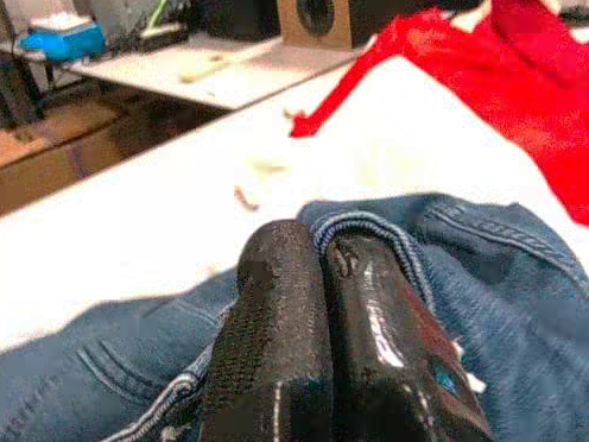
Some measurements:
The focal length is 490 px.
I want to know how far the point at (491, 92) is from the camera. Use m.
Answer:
Roughly 0.420 m.
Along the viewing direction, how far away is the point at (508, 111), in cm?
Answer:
Roughly 40.2 cm.
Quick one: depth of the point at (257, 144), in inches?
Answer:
Roughly 26.1 in.
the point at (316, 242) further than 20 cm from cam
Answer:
Nope.
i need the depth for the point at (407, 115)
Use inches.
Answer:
Roughly 15.8 in.
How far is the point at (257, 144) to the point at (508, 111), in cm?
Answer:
Roughly 34.8 cm.
